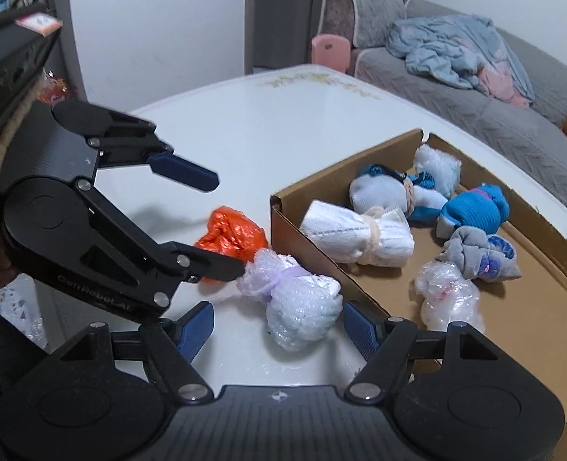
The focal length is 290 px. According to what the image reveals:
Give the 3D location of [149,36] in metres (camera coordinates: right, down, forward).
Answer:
(-0.558, -0.827, 0.936)

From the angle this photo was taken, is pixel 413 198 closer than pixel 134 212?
Yes

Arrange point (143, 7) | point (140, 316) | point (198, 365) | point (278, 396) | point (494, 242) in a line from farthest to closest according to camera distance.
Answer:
1. point (143, 7)
2. point (494, 242)
3. point (198, 365)
4. point (140, 316)
5. point (278, 396)

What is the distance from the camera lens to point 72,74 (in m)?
0.94

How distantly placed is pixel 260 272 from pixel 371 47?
1.42 m

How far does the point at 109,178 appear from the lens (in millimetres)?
297

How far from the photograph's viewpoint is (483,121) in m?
0.85

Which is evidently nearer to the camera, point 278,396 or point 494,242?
point 278,396

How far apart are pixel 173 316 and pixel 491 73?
146.1cm

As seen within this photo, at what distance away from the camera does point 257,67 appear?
2.08 metres

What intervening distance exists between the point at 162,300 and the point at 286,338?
0.245 feet

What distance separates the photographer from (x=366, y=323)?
0.358 feet

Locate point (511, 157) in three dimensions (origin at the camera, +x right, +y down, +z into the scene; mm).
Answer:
(854, -282, 822)

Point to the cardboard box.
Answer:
(546,363)

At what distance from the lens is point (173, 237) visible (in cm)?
24.1

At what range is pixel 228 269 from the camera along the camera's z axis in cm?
16.9

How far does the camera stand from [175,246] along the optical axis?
143 mm

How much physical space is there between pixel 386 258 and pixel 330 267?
0.176ft
